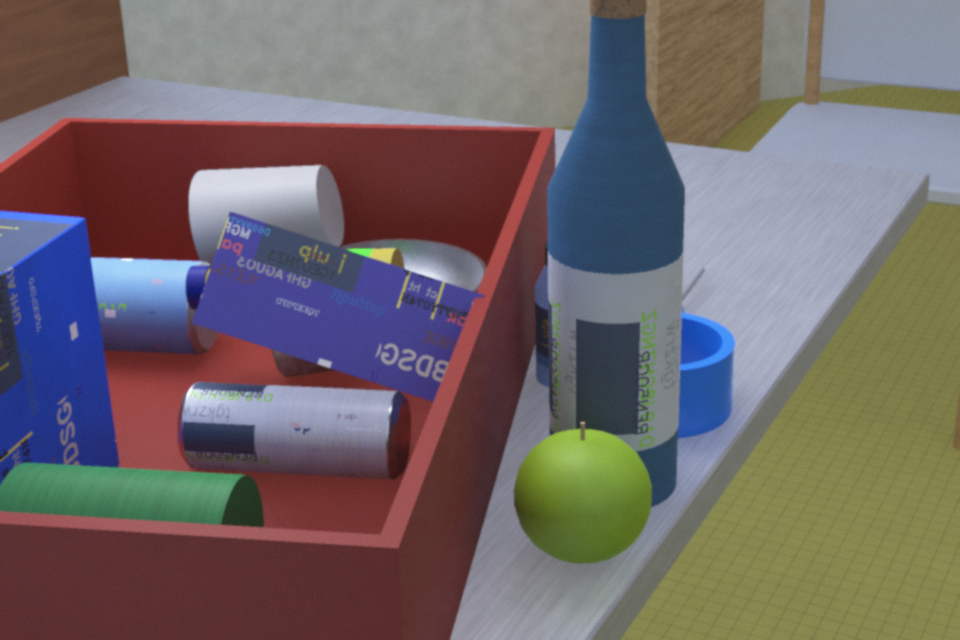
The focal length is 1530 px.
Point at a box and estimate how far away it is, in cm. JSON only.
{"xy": [333, 307], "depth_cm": 87.5}
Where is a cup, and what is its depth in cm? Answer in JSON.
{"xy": [267, 201], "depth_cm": 114.0}
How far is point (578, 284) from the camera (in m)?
0.84
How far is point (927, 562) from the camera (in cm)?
227.8
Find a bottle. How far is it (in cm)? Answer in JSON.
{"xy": [617, 258], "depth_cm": 82.5}
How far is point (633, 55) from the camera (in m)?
0.81
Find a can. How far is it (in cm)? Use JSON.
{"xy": [295, 430], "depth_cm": 90.4}
